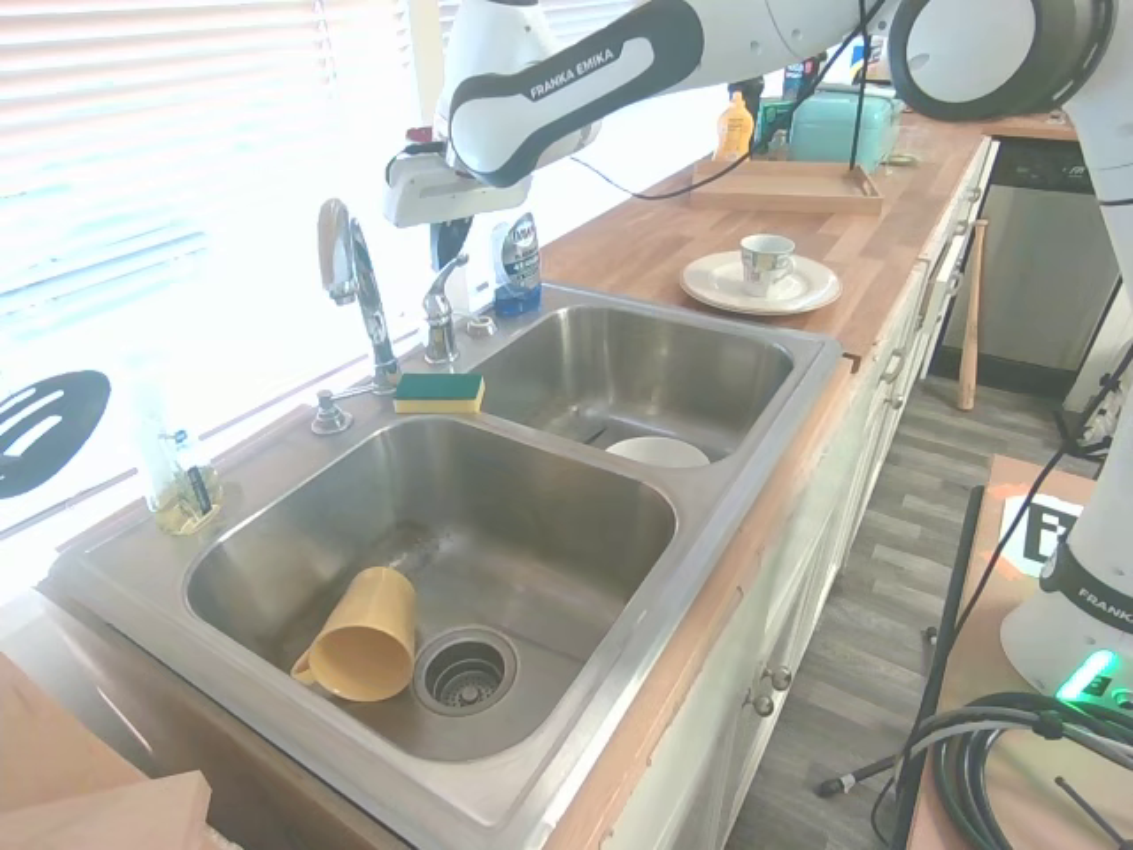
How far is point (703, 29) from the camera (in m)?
0.537
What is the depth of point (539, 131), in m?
0.613
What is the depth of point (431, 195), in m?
0.796
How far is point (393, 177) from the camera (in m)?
0.762
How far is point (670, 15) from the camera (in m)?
0.532
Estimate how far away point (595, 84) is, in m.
0.576
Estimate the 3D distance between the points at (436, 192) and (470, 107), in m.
0.186
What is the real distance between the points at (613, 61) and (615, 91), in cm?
2.2
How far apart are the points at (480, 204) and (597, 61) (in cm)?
32.0
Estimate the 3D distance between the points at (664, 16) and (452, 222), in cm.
39.5
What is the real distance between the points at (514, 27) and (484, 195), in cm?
21.0
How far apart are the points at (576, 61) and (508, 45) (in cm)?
14.8
